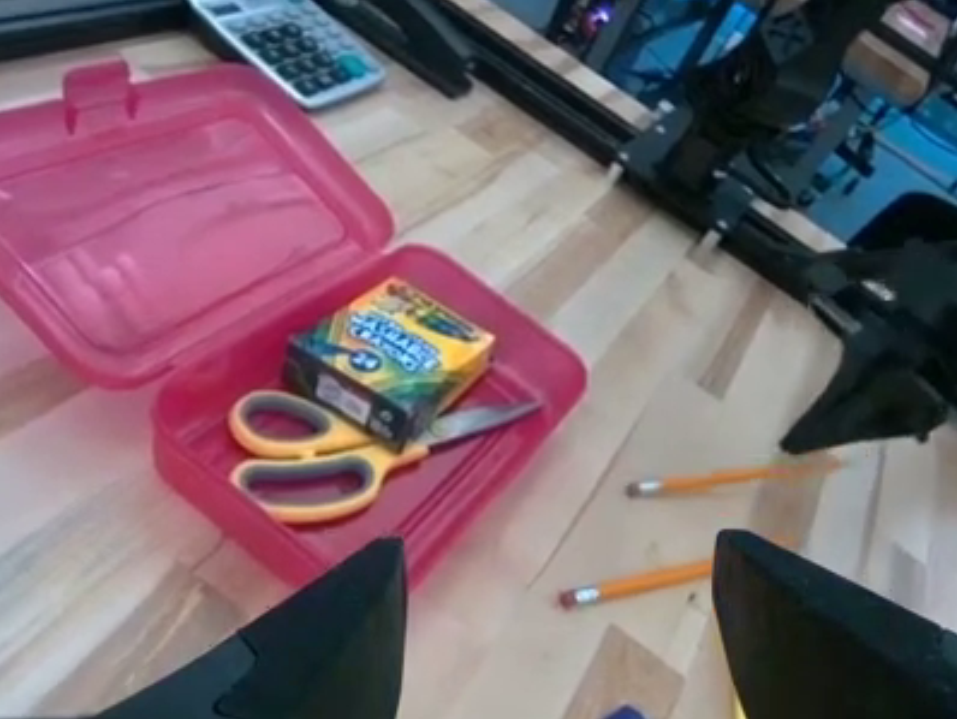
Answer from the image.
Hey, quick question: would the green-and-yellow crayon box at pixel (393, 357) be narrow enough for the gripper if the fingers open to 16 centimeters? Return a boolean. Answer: True
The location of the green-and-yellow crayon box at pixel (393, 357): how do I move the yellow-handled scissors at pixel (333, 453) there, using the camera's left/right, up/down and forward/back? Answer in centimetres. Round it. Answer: Right 3 centimeters / up 5 centimeters / forward 1 centimeter
